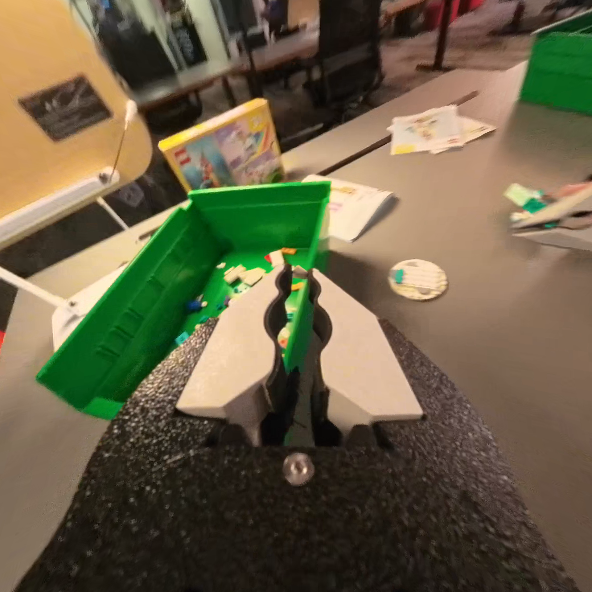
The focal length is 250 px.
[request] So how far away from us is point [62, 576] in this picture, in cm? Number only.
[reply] 3.9
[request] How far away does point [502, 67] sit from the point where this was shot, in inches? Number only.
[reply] 97.4
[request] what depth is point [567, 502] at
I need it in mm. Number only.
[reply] 174
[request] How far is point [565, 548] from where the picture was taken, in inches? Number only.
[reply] 6.4
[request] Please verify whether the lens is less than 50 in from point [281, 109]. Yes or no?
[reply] No.
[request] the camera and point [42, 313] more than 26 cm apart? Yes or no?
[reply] Yes.
